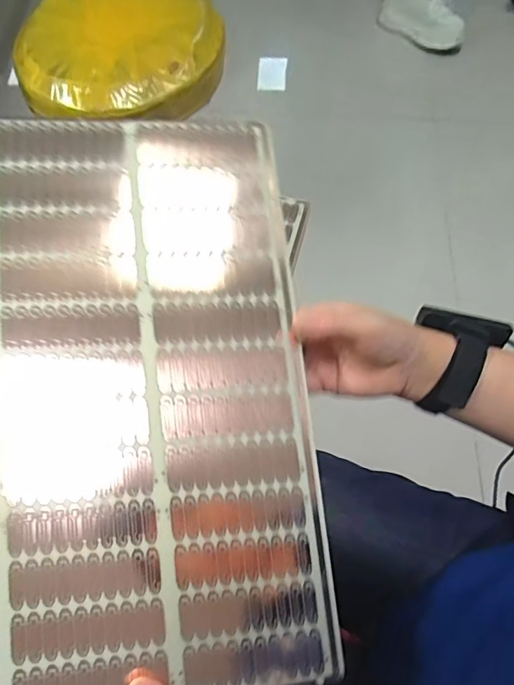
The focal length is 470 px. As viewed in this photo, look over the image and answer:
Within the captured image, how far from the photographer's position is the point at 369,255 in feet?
6.987

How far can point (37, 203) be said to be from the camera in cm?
37.5

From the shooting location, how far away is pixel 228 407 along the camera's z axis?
0.354m

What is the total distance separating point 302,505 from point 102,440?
6.10 inches

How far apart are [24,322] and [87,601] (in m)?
0.204

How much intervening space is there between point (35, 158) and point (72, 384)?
185 millimetres

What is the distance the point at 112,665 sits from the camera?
0.260 meters

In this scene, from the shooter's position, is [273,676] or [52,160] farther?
[52,160]

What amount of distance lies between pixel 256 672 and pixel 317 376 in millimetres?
237

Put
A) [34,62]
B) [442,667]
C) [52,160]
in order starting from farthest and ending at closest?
1. [34,62]
2. [52,160]
3. [442,667]

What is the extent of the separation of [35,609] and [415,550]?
1.125ft

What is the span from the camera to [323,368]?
419 mm

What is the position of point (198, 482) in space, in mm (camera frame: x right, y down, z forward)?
(-42, 103, 325)

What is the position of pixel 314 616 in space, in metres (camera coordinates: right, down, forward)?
(0.043, 0.198, 0.313)

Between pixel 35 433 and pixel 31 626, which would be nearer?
pixel 31 626

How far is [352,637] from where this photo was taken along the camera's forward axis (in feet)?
1.360

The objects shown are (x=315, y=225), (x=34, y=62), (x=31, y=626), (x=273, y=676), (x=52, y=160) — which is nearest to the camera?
(x=31, y=626)

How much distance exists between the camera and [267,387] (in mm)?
369

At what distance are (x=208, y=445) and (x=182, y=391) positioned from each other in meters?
0.045

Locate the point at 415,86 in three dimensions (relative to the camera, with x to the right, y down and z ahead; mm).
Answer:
(453, -724, 1734)

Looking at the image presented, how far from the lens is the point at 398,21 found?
164.6cm

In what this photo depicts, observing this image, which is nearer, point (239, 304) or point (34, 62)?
point (239, 304)

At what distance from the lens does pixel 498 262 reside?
86.61 inches
